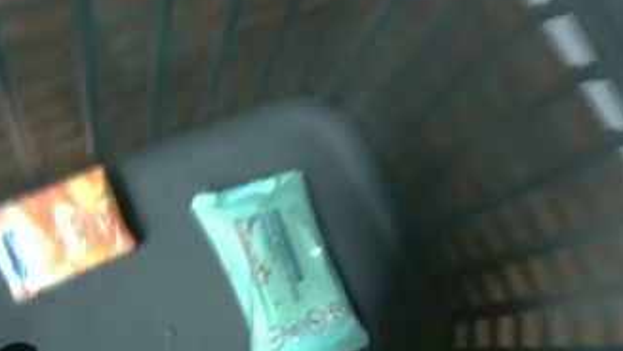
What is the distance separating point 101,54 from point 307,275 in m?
0.194

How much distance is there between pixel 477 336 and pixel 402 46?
0.200m

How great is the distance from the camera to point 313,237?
0.418 m

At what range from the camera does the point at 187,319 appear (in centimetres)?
39.8

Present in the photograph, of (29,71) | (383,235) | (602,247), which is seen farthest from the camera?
(383,235)

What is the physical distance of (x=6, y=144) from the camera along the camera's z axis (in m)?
0.316

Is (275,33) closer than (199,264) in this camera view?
Yes

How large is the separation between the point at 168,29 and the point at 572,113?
200mm

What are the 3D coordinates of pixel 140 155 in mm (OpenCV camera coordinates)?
(-113, -14, 415)

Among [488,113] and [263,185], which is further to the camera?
[263,185]

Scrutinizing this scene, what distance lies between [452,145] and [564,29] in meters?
0.119

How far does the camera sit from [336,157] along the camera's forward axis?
0.463m

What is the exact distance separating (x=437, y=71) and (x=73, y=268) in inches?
9.56

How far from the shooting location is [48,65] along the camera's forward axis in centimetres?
27.4

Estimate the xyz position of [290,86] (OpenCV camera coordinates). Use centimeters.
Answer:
(-1.4, -6.3, 43.6)

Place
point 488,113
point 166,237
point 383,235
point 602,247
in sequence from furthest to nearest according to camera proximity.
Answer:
point 383,235 > point 166,237 > point 488,113 > point 602,247

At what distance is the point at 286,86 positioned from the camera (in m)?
0.433

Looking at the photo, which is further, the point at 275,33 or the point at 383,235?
the point at 383,235

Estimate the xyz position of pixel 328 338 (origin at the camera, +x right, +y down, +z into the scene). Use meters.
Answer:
(0.011, 0.104, 0.398)

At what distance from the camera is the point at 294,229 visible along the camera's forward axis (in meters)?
0.414

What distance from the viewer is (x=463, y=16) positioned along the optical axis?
32.8 cm

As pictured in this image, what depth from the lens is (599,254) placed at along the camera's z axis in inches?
12.58

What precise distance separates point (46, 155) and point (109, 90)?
61 millimetres
